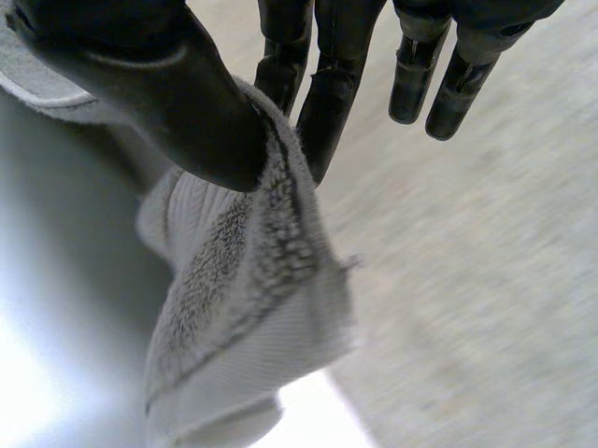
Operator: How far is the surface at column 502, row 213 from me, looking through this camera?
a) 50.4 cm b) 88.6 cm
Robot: a) 50.4 cm
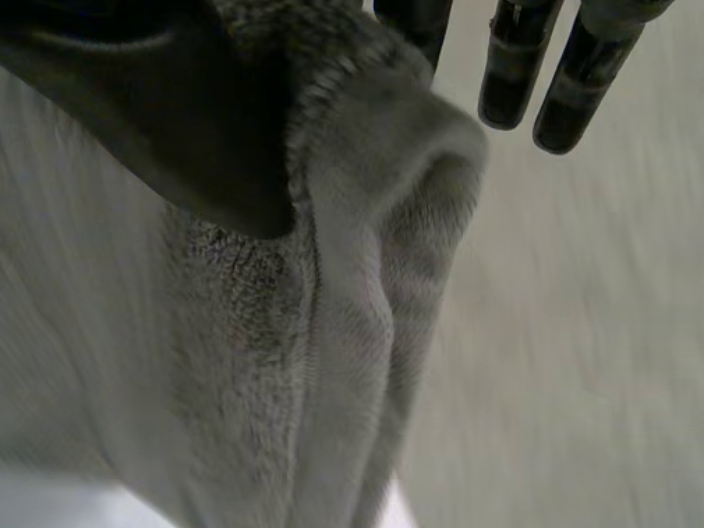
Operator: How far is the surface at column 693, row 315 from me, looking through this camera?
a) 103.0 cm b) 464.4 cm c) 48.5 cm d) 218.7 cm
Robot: c) 48.5 cm
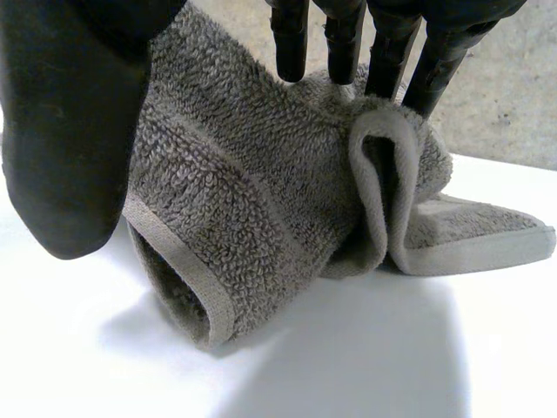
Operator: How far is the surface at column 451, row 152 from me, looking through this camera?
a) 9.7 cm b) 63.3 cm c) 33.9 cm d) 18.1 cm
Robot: b) 63.3 cm
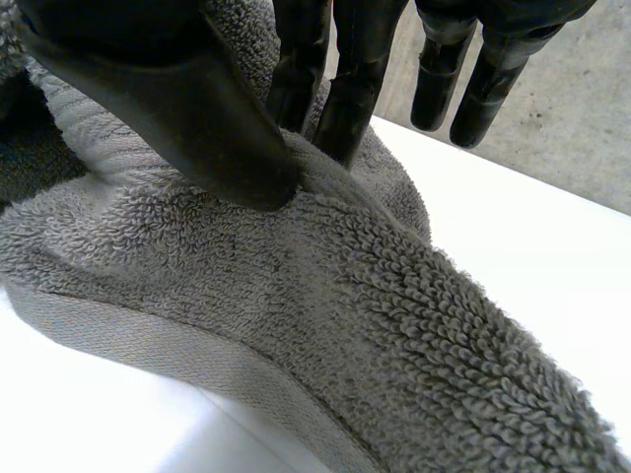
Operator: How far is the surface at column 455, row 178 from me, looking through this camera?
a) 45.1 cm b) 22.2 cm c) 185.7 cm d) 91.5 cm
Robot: a) 45.1 cm
